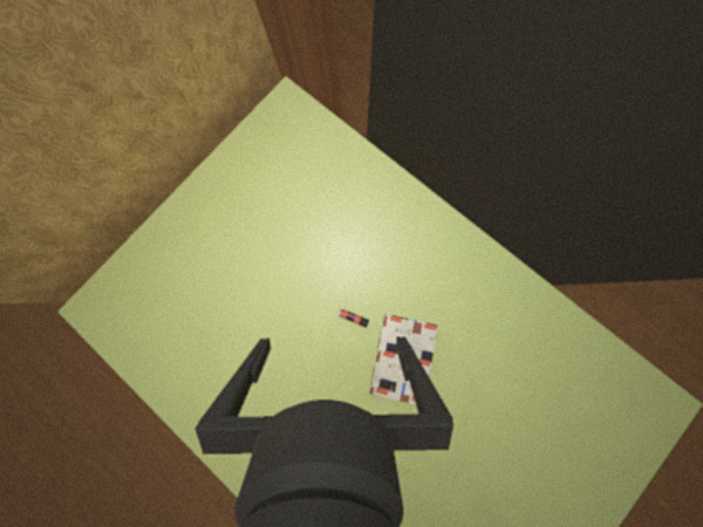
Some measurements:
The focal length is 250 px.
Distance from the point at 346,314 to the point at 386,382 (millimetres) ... 115
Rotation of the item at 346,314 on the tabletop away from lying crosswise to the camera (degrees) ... 22
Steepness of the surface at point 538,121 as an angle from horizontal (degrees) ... 90
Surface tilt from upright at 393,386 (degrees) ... 90
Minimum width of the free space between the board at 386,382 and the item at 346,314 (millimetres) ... 21
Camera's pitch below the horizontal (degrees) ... 83
